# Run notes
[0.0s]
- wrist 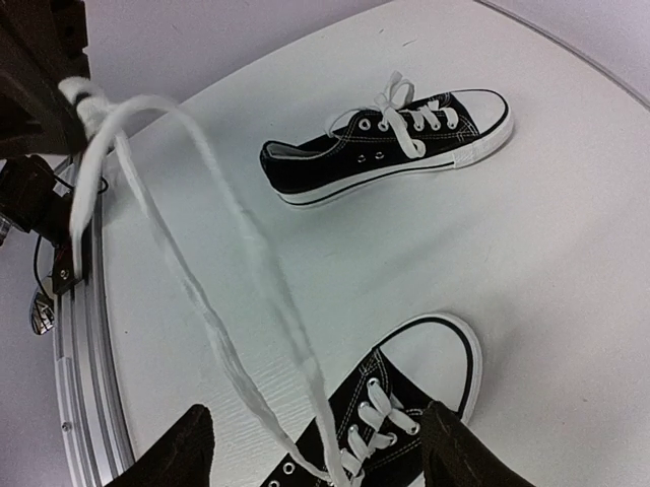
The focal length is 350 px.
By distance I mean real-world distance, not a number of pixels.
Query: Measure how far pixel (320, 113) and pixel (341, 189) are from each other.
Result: ~13.9 cm
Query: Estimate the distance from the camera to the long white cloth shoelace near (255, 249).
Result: ~33.9 cm
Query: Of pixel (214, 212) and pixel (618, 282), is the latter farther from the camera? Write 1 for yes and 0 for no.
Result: 0
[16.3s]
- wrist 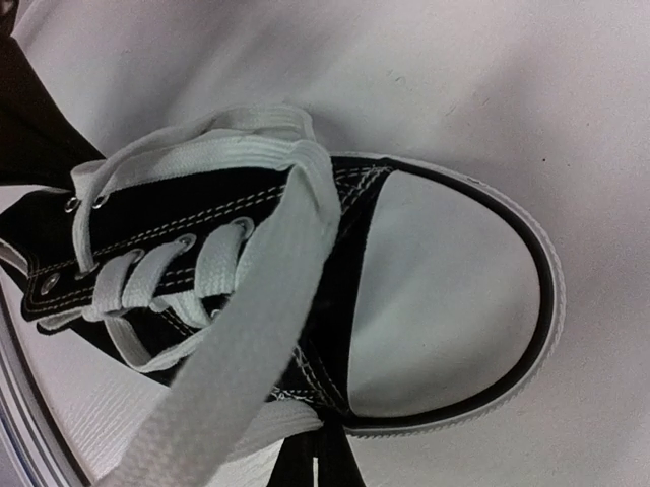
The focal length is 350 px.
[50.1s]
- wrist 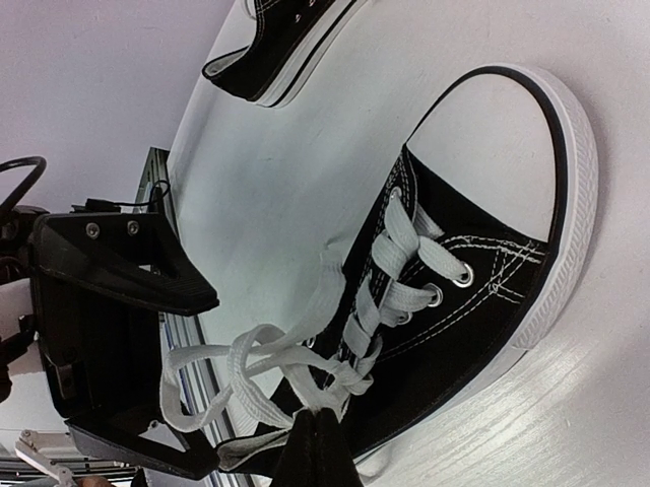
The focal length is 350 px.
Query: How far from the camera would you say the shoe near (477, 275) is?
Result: ~10.7 cm
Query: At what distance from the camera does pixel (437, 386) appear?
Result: ~12.1 cm
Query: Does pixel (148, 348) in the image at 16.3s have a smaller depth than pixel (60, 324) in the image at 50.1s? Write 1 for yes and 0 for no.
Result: 1
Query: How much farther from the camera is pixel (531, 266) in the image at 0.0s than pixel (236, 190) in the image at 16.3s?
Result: 15.7 cm
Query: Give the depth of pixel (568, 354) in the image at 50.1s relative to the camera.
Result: ~10.5 cm
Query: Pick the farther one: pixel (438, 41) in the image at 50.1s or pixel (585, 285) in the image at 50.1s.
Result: pixel (438, 41) in the image at 50.1s
